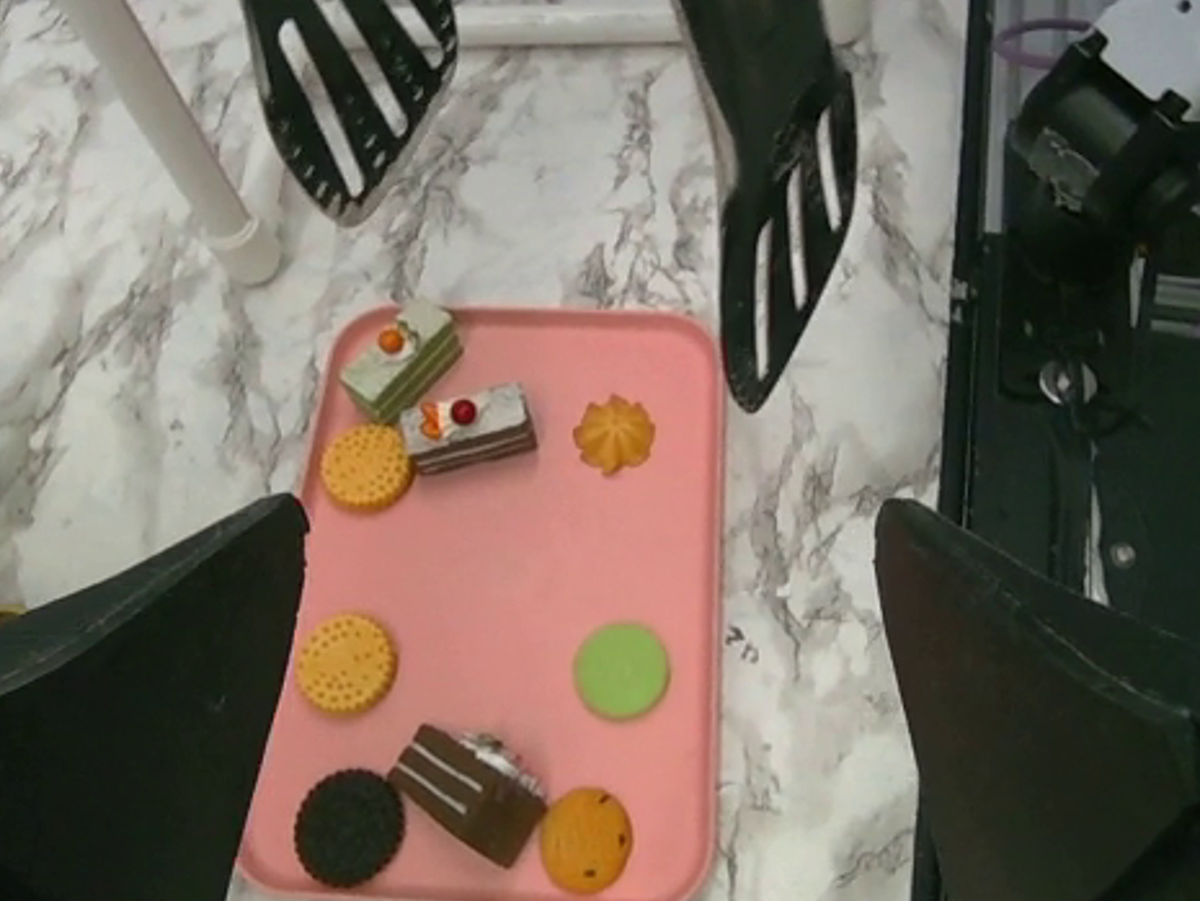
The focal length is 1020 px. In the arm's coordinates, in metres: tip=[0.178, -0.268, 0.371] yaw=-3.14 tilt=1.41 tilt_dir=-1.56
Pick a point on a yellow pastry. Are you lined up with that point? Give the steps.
Yellow pastry: at (615, 432)
Where the gripper would land if lowered straight down: (666, 836)
Gap right in the picture ≈ -0.023 m
Gap up in the picture ≈ 0.198 m
Picture right, in the arm's axes = (cos(yaw), sin(yaw)) = (cos(-3.14), sin(-3.14)) = (-1.000, -0.002)
Picture up, in the arm's axes = (-sin(yaw), cos(yaw)) = (0.002, -1.000)
Move = gap right * picture right + gap up * picture up = -0.023 * (-1.000, -0.002) + 0.198 * (0.002, -1.000) = (0.023, -0.198) m
New position = tip + move = (0.178, -0.268) + (0.023, -0.198) = (0.201, -0.466) m
Distance to move = sqrt(0.023^2 + (-0.198)^2) = 0.199 m
Lined up (within 0.02 m)? 0.199 >= 0.02, so no
